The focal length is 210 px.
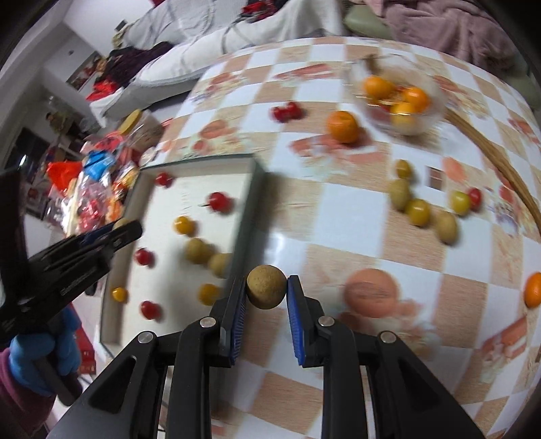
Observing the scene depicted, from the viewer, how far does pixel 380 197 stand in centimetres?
17.2

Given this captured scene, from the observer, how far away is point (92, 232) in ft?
0.51

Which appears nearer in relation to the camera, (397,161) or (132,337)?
(397,161)

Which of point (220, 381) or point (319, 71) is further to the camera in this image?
point (319, 71)

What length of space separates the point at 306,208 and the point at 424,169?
0.445ft

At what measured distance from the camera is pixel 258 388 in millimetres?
158

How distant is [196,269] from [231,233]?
56 millimetres

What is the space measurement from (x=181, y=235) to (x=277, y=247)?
12.2cm

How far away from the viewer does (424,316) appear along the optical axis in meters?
0.13

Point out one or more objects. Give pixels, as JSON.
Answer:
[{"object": "glass bowl", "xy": [436, 111]}]

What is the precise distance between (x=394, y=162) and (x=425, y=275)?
11.5 centimetres

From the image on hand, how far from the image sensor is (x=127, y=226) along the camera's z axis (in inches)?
6.51

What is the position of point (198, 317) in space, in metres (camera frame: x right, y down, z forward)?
(-0.070, 0.092, 0.198)

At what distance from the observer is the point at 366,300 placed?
0.15 metres

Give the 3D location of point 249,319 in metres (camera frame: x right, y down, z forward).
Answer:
(-0.015, 0.084, 0.183)

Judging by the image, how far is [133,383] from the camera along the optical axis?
1.57 inches

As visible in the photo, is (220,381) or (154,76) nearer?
(220,381)

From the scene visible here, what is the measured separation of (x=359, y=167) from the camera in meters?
0.19
